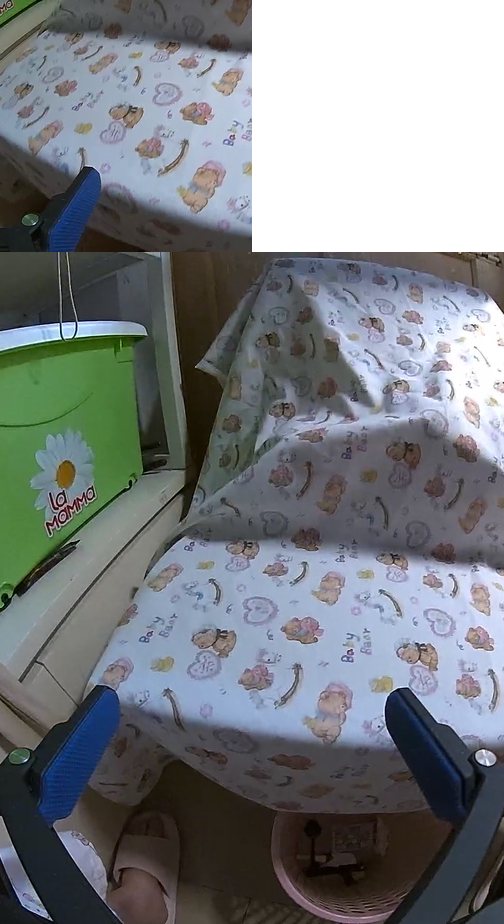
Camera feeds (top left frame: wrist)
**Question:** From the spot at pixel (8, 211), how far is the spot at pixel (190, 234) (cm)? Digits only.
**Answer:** 54

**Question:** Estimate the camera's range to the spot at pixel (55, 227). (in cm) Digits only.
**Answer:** 8

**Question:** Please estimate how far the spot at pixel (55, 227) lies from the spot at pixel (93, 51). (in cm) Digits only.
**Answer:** 31

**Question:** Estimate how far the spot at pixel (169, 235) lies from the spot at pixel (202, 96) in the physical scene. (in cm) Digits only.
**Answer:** 15

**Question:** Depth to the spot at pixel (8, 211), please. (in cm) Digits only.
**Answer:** 56

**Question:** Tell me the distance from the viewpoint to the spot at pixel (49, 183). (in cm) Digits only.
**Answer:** 29

